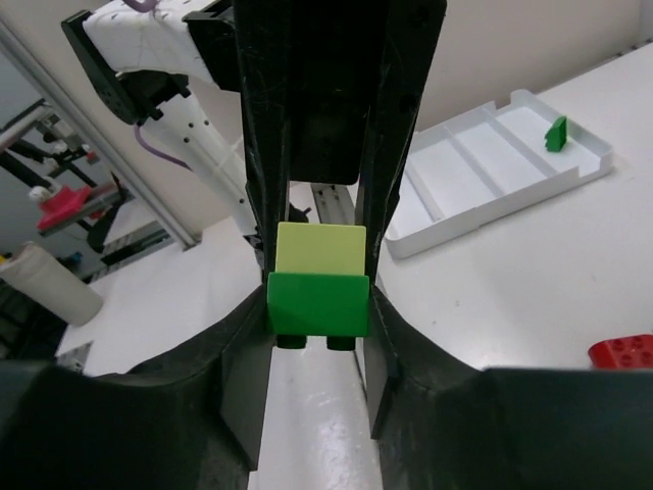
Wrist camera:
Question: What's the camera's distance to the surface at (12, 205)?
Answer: 88.8 in

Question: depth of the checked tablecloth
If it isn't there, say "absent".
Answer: absent

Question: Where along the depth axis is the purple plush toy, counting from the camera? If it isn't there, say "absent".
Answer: absent

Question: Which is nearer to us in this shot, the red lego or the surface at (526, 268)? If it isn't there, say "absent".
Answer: the red lego

